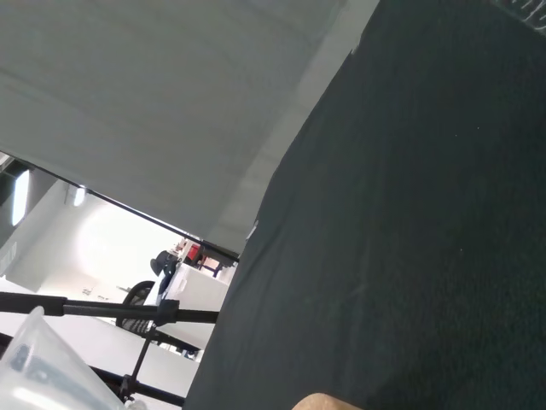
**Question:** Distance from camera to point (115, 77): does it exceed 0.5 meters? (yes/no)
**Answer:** Yes

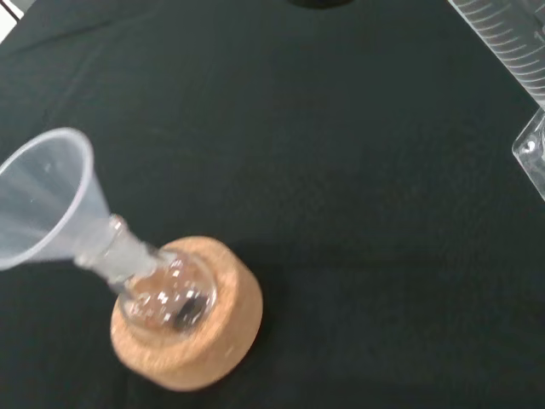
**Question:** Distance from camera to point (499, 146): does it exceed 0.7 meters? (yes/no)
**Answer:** No

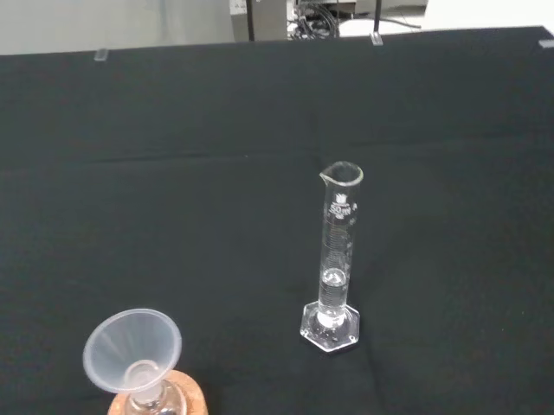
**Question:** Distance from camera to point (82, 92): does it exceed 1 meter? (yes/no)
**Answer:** No

